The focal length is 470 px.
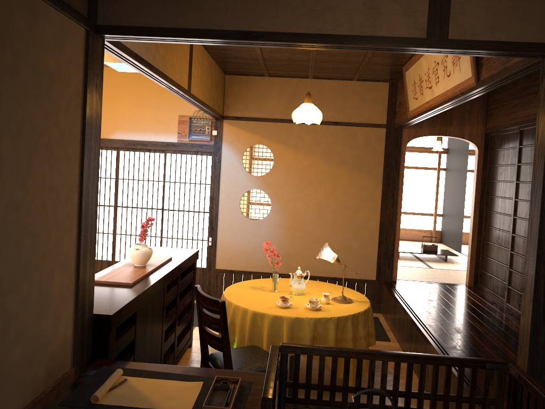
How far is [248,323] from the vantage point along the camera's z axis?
146 inches

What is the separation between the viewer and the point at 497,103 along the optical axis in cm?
576

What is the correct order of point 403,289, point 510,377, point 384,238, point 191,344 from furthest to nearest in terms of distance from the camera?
point 384,238 > point 403,289 > point 191,344 > point 510,377

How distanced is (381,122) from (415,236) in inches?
193

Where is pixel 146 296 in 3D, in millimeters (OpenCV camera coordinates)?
(-838, 702, 3141)

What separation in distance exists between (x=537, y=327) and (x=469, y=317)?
2628 millimetres

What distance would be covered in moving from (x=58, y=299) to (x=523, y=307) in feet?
7.51

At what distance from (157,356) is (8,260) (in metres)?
2.00

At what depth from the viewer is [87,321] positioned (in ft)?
8.19

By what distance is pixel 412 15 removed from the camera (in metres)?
2.30

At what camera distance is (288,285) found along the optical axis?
15.2 ft

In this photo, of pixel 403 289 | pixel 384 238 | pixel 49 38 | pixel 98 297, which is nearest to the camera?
pixel 49 38

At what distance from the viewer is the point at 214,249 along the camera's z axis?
20.8 ft

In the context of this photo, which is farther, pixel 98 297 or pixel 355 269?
pixel 355 269

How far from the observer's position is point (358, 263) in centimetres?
624

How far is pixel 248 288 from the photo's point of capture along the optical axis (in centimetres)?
439

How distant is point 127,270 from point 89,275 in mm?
1071

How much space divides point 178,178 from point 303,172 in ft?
9.41

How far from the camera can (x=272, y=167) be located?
626 cm

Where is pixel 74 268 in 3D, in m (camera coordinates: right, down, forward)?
(-0.98, 0.38, 2.35)

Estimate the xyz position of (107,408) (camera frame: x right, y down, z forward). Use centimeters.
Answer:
(-68, 90, 196)

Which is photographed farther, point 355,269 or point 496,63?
point 355,269

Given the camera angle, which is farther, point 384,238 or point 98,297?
point 384,238
